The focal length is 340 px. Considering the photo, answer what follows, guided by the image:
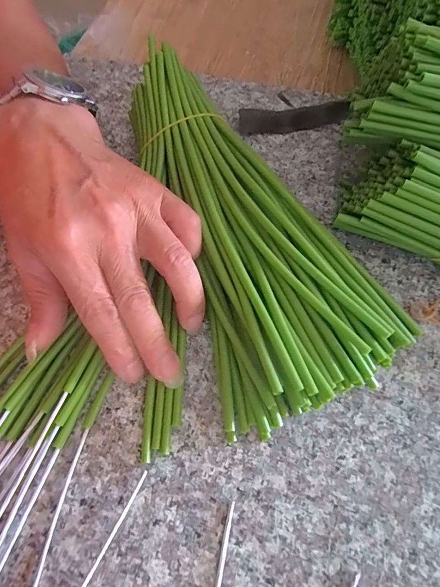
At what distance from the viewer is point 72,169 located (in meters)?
0.187

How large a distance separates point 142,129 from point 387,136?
0.557 feet

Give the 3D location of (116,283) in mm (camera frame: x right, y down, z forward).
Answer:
(-56, -5, 186)

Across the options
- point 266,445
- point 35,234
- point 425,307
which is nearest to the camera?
point 35,234

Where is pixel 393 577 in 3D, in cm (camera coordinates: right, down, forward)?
(8.4, 13.8, 16.6)

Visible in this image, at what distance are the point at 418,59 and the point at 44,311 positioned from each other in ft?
0.831

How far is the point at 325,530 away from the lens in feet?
0.576

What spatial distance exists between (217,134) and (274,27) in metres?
0.233

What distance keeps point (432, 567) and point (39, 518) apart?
0.657ft

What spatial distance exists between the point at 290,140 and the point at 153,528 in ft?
0.964

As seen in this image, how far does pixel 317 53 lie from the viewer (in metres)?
0.353

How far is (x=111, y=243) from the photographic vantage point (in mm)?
180

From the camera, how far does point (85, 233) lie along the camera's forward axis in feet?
0.571

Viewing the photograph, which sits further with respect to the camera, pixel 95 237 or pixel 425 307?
pixel 425 307

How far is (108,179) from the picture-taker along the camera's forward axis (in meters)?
0.190

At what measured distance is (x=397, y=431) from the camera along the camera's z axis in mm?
194

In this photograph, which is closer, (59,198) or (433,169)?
(59,198)

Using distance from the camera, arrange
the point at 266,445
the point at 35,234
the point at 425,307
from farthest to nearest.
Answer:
the point at 425,307 → the point at 266,445 → the point at 35,234

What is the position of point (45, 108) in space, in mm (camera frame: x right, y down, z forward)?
(-107, -114, 211)

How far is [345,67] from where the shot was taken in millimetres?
350

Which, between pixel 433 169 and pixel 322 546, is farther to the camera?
pixel 433 169

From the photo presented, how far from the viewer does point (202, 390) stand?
0.682ft

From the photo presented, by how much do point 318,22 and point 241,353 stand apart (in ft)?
1.298
